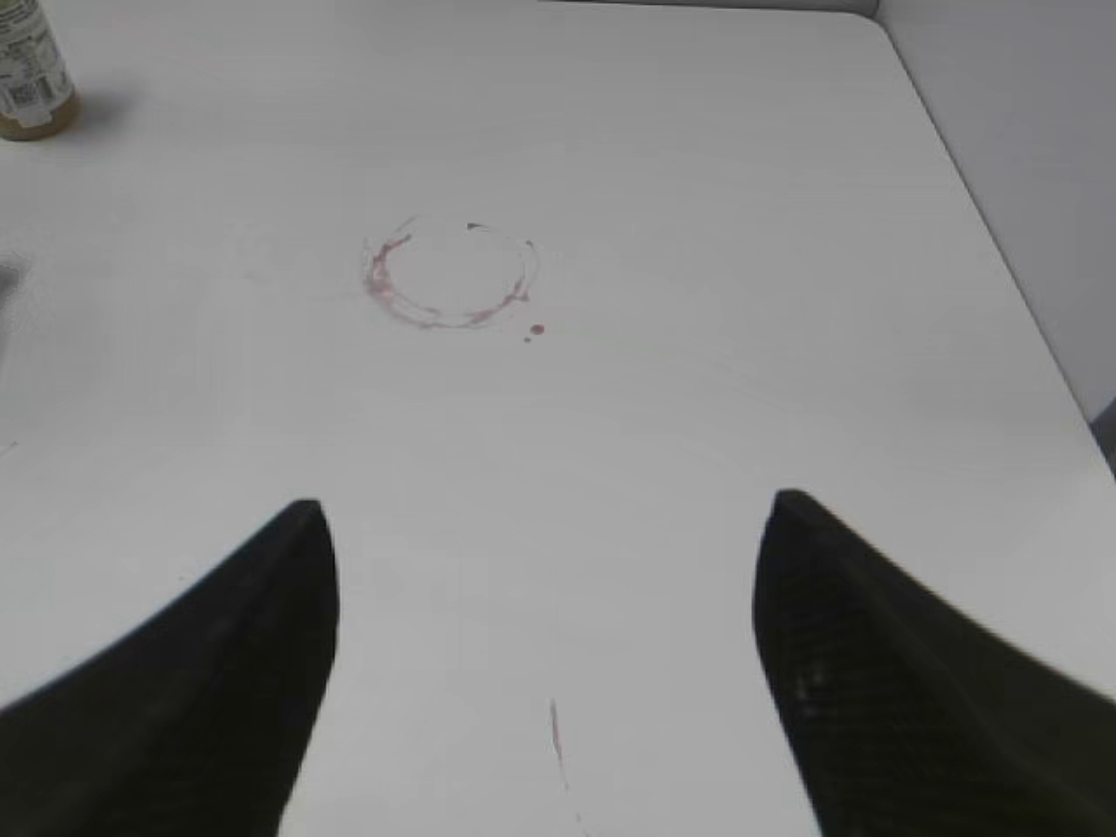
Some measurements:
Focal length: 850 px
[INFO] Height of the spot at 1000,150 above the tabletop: 0.03 m
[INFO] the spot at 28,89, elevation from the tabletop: 0.03 m
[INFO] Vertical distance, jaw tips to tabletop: 0.21 m
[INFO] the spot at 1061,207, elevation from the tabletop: 0.05 m
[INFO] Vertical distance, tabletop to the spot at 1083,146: 0.08 m
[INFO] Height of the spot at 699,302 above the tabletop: 0.00 m
